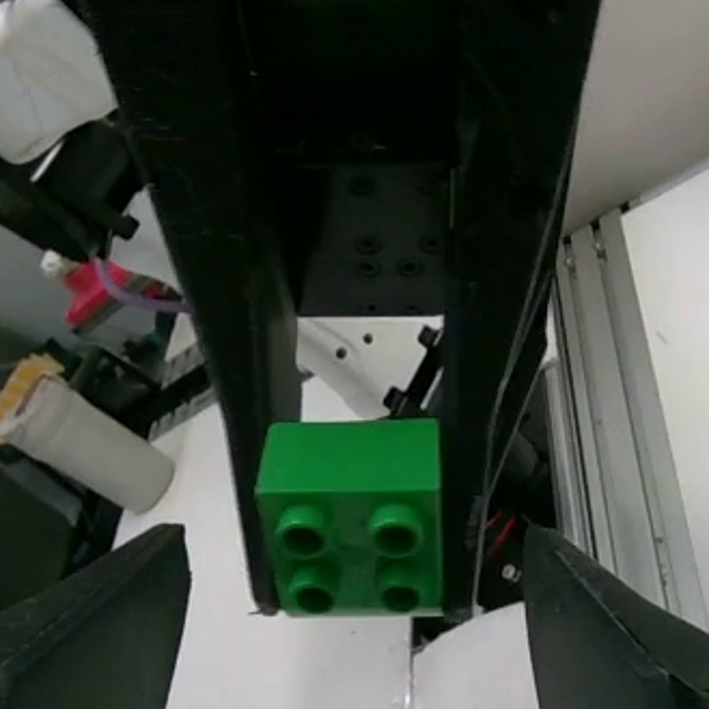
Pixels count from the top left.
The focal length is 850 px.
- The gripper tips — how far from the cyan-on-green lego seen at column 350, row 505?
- It's 0.8 cm.
